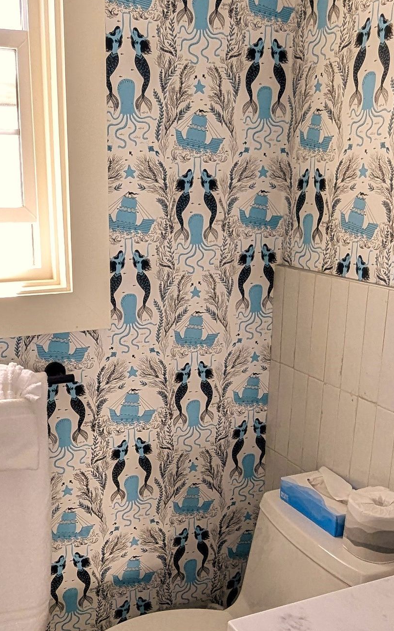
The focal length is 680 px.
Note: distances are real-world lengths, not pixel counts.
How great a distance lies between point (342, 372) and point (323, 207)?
383 mm

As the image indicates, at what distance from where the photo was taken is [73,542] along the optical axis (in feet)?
5.44

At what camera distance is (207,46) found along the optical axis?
151cm

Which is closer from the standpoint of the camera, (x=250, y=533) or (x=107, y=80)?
(x=107, y=80)

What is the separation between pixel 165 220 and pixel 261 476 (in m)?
0.77

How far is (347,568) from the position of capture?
4.30 ft

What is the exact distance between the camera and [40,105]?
146cm

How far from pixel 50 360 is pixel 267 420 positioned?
0.63 metres

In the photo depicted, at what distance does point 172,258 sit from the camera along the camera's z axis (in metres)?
1.60

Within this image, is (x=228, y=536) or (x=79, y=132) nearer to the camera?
(x=79, y=132)

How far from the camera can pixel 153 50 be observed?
4.79ft

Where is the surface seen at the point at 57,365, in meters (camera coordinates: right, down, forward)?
(-0.32, 0.11, 1.53)

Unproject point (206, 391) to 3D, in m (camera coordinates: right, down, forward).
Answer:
(0.02, 0.19, 1.73)

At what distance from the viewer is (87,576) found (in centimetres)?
170

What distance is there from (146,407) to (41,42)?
87 centimetres

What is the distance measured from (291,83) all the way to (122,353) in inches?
30.2

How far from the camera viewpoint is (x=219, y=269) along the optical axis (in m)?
1.66

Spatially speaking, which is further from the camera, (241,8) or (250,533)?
(250,533)

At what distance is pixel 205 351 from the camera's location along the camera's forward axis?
1.70 meters

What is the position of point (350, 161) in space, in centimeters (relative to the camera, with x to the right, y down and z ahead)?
(33, -34, 149)

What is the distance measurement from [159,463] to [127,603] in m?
0.39
